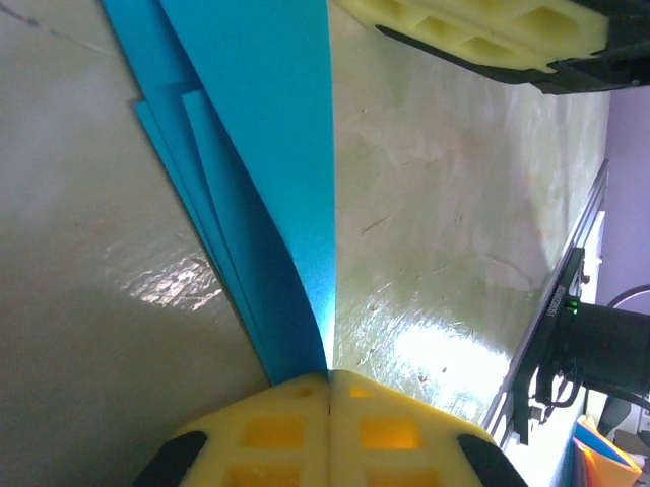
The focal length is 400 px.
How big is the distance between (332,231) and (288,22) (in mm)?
41

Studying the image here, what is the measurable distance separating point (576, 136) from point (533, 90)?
149 mm

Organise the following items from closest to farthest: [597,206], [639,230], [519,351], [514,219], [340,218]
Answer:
[340,218]
[514,219]
[519,351]
[597,206]
[639,230]

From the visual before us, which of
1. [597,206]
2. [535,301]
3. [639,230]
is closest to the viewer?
[535,301]

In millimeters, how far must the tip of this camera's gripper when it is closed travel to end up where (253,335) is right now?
25

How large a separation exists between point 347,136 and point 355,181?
11 mm

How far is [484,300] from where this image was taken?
7.73 inches

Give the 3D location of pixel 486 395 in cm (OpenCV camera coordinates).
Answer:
(9.2, 8.7, 22.6)

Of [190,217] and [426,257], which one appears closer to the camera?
[190,217]

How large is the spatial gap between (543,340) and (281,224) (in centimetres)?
29.0

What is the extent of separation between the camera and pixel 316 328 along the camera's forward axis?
3.52 inches

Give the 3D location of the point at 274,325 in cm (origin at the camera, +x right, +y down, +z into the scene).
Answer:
(-1.0, 1.7, 8.2)

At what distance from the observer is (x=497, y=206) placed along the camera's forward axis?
0.191 m

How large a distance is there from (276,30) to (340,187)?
0.124 ft

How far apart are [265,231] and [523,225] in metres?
0.204

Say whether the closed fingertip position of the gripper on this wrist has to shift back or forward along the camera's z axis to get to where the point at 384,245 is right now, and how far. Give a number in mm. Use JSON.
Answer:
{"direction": "forward", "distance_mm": 20}

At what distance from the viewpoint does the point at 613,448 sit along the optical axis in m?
0.594

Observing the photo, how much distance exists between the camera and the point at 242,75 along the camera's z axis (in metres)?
0.066

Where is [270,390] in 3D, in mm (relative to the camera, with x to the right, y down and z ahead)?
(-11, 30, 80)

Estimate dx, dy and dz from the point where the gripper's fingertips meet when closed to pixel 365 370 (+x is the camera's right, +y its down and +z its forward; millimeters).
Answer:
(11, 8, 22)

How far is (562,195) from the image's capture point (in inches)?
12.41

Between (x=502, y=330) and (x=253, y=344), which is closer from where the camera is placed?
(x=253, y=344)

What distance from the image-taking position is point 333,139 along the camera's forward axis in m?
0.092

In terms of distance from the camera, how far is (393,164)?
113mm

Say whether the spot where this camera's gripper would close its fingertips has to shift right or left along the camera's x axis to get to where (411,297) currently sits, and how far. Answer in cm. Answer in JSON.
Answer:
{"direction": "right", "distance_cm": 2.8}

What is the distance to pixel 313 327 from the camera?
89mm

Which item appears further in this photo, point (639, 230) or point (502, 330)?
point (639, 230)
